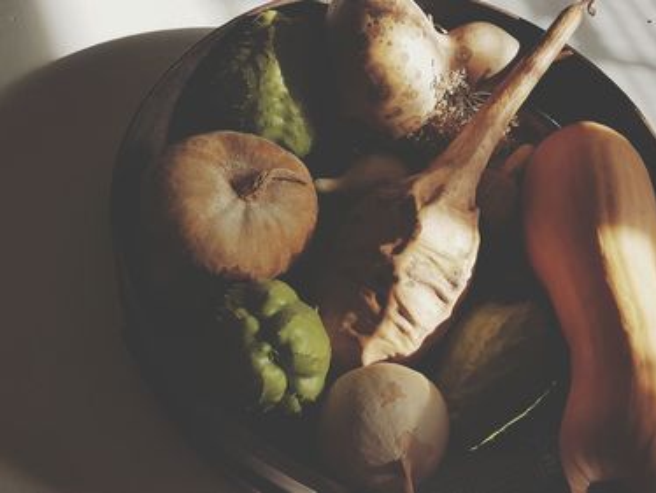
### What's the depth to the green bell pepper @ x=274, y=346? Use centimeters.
86.4 cm

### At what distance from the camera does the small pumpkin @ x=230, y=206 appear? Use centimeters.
90.2 cm

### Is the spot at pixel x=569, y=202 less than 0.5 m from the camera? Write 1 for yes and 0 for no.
0

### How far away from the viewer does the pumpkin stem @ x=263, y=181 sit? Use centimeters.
90.1 cm

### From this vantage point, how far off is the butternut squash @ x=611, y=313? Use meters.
0.931 m

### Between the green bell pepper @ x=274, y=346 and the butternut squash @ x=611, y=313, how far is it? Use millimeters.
232 mm

